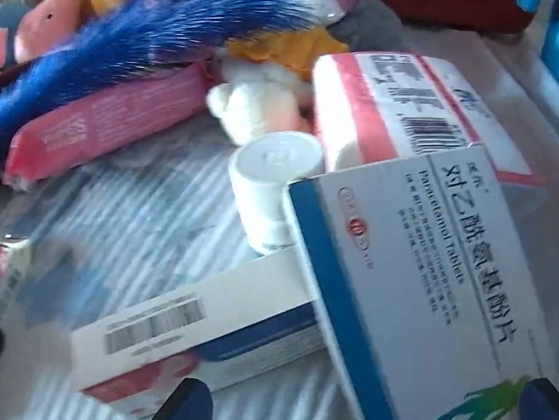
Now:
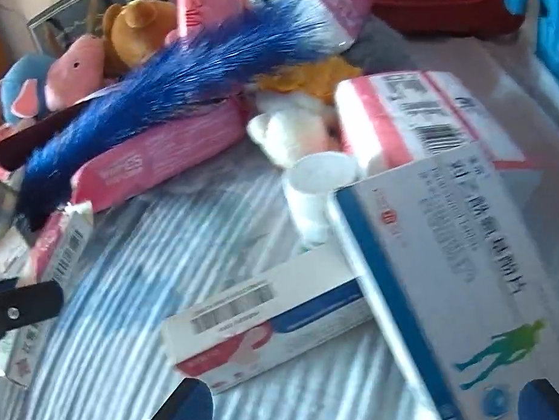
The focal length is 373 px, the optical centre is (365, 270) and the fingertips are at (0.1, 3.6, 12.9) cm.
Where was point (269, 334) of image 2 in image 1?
[196, 363]
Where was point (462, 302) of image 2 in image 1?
[437, 347]
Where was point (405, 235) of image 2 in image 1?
[375, 253]
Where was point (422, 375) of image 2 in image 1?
out of view
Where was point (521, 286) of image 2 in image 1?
[511, 333]
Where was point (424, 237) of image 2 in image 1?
[399, 259]
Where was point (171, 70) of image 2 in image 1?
[129, 24]
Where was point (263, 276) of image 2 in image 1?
[194, 287]
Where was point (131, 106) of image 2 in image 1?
[83, 63]
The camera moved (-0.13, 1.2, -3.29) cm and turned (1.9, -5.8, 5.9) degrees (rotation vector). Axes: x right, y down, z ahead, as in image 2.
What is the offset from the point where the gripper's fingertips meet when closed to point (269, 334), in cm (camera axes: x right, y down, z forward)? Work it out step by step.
In image 1: (196, 363)
Lens distortion: too large to triangulate
Depth by eye: about 14.3 cm
Right of the camera = (x - centre x) * depth / focal length = (269 - 365) * 14.3 / 373 = -3.7 cm
Down from the camera = (y - centre y) * depth / focal length = (334 - 270) * 14.3 / 373 = 2.5 cm
From the fingertips = (right, down, depth) - fingertips = (-3.7, 2.5, 14.3) - (0.1, 3.6, 12.9) = (-3.8, -1.1, 1.4) cm
Would closing now pinch that exact spot? no
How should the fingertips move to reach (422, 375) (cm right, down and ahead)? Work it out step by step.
In image 1: out of view, so can't triangulate
Depth by eye: about 12.0 cm
Right of the camera = (x - centre x) * depth / focal length = (422 - 365) * 12.0 / 373 = 1.8 cm
Down from the camera = (y - centre y) * depth / focal length = (375 - 270) * 12.0 / 373 = 3.4 cm
From the fingertips = (right, down, depth) - fingertips = (1.8, 3.4, 12.0) - (0.1, 3.6, 12.9) = (1.7, -0.2, -0.9) cm
Would closing now pinch that exact spot? yes
